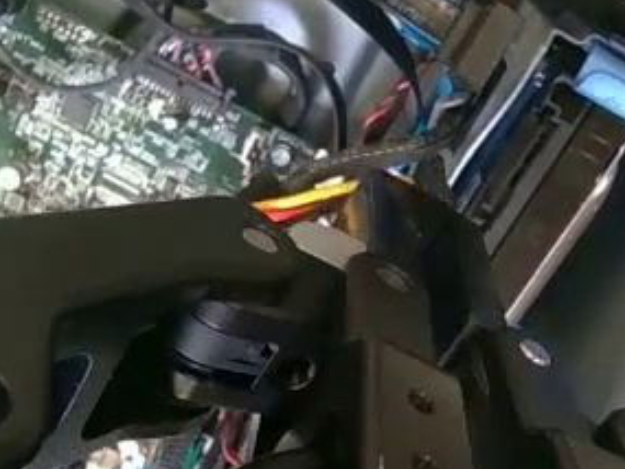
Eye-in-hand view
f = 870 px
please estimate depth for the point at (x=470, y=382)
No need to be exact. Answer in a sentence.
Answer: From the viewpoint of this photo, the point at (x=470, y=382) is 12 centimetres away.
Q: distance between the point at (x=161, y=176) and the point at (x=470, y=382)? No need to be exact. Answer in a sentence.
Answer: As the crow flies, the point at (x=161, y=176) to the point at (x=470, y=382) is 23 centimetres.
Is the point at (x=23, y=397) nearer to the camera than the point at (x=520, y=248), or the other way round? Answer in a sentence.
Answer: Between the point at (x=520, y=248) and the point at (x=23, y=397), the lens is nearest to the point at (x=23, y=397).
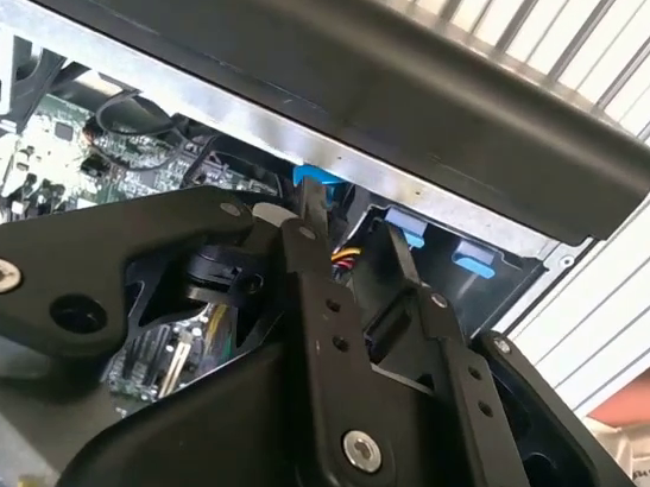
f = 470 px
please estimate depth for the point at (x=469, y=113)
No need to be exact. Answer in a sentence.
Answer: From the viewpoint of this photo, the point at (x=469, y=113) is 14 centimetres away.
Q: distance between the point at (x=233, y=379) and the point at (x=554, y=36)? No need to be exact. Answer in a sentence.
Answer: As the crow flies, the point at (x=233, y=379) to the point at (x=554, y=36) is 30 centimetres.
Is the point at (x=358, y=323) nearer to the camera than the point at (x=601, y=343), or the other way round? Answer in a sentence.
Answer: Between the point at (x=601, y=343) and the point at (x=358, y=323), the lens is nearest to the point at (x=358, y=323).
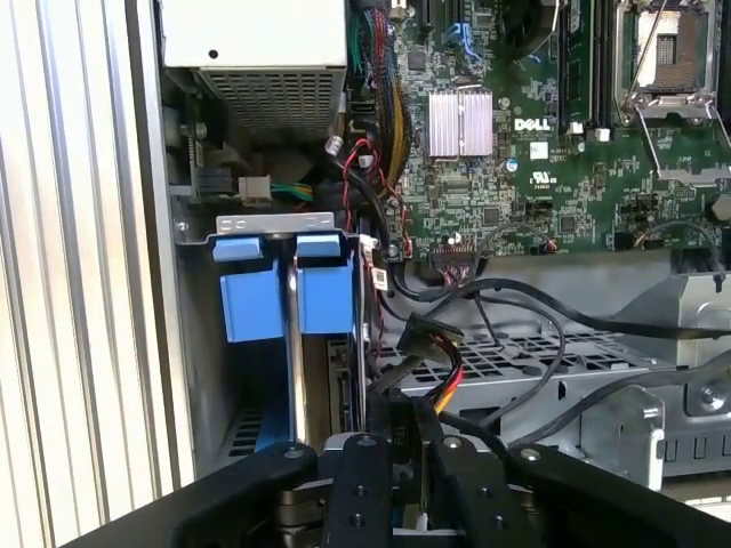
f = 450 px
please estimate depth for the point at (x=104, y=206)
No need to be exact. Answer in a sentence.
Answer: From the viewpoint of this photo, the point at (x=104, y=206) is 31 centimetres away.
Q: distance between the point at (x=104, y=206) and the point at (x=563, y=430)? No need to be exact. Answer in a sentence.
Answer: As the crow flies, the point at (x=104, y=206) to the point at (x=563, y=430) is 33 centimetres.
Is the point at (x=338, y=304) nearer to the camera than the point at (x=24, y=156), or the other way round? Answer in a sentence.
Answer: Between the point at (x=24, y=156) and the point at (x=338, y=304), the lens is nearest to the point at (x=338, y=304).
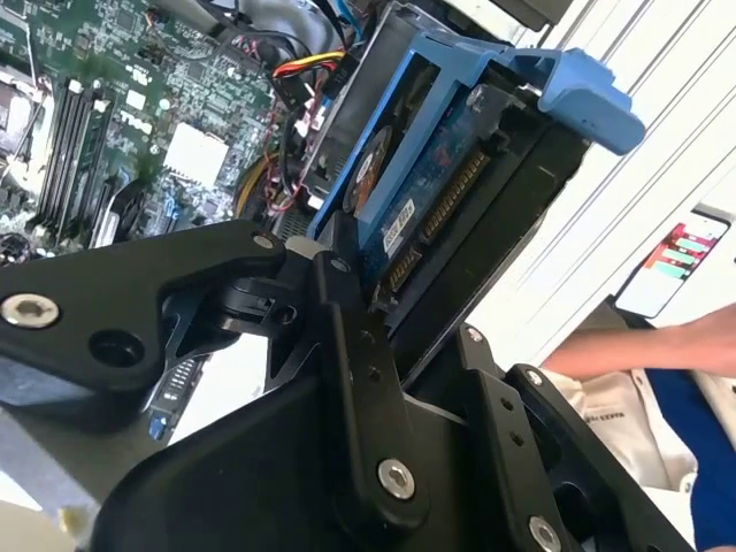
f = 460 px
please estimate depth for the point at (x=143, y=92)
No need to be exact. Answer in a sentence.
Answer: From the viewpoint of this photo, the point at (x=143, y=92) is 37 centimetres away.
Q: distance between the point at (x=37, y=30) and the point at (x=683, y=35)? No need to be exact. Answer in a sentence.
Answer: As the crow flies, the point at (x=37, y=30) to the point at (x=683, y=35) is 52 centimetres.
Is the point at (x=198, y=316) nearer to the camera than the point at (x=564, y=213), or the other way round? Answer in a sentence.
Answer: Between the point at (x=564, y=213) and the point at (x=198, y=316), the lens is nearest to the point at (x=198, y=316).
